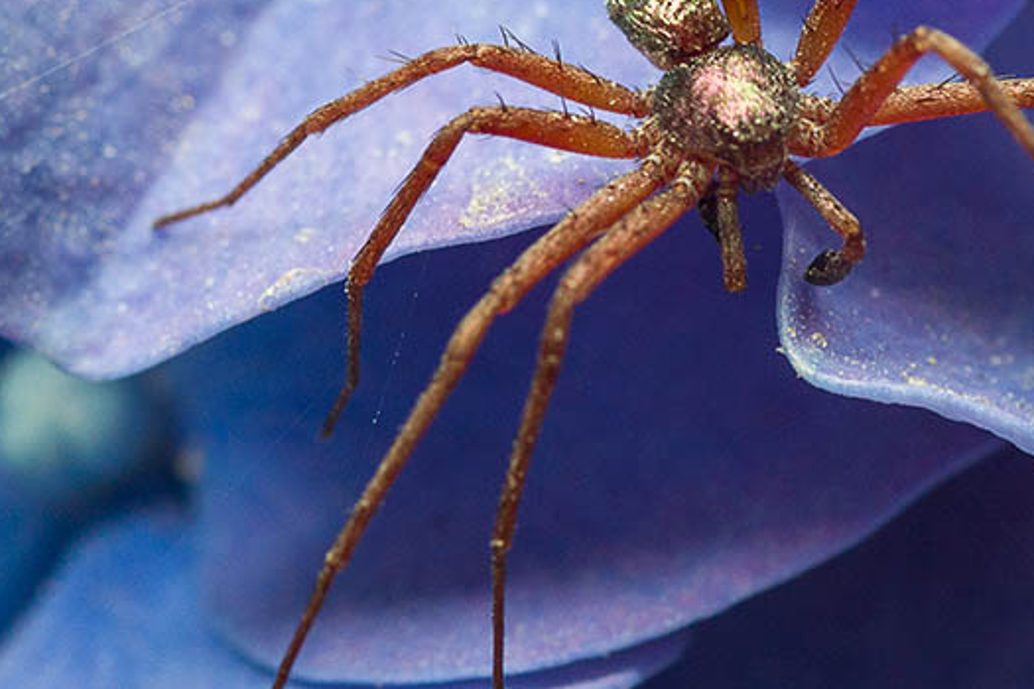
**Tell me the distance from the viewpoint to the brown spider @ column 708, row 170.
A. 0.054 m
B. 0.027 m
C. 0.014 m**
A

**What's the camera's distance to the surface at column 696, row 199?
A. 0.152 m
B. 0.090 m
C. 0.053 m**
C

**At what distance from the camera does the purple petal @ column 603, row 479 appear?
A. 0.079 m
B. 0.046 m**
B

**Given 0.03 m, is the surface at column 495, row 376 nearer the camera than that?
A. Yes
B. No**
B

**How far is the surface at column 452, row 451 from me, looking through this camera?
A. 0.093 m
B. 0.340 m
C. 0.178 m
D. 0.049 m**
D

